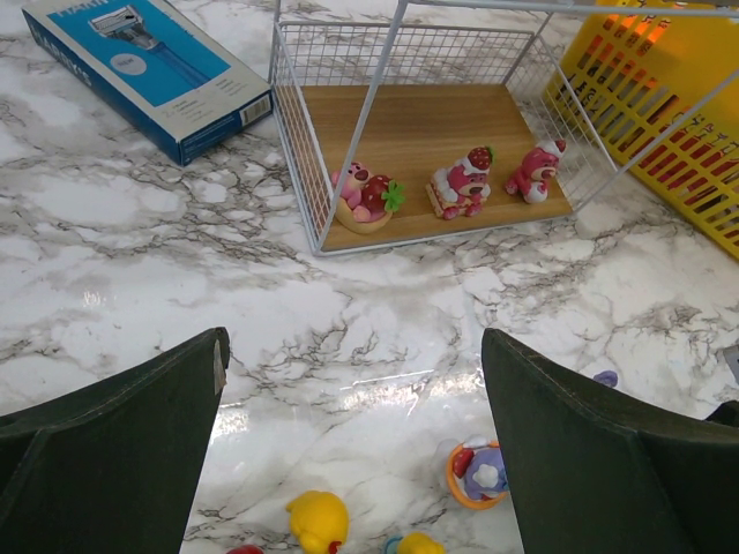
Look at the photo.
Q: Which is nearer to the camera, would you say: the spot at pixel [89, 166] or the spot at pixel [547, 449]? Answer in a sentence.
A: Of the two, the spot at pixel [89, 166] and the spot at pixel [547, 449], the one nearest the camera is the spot at pixel [547, 449].
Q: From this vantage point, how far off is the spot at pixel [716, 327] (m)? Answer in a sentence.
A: In this image, the depth of the spot at pixel [716, 327] is roughly 0.503 m.
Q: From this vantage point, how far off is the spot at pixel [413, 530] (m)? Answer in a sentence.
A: Seen from the camera, the spot at pixel [413, 530] lies at a depth of 0.331 m.
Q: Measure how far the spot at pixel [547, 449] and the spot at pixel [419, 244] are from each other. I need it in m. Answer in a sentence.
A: Measured in 3D, the distance from the spot at pixel [547, 449] to the spot at pixel [419, 244] is 0.352 m.
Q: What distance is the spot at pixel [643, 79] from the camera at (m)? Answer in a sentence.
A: The spot at pixel [643, 79] is at a depth of 0.483 m.
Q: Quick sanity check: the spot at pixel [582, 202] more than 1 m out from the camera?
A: no
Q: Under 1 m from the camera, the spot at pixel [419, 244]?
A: yes
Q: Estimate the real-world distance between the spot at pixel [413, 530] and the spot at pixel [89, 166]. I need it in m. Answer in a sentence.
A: The distance from the spot at pixel [413, 530] to the spot at pixel [89, 166] is 0.394 m.
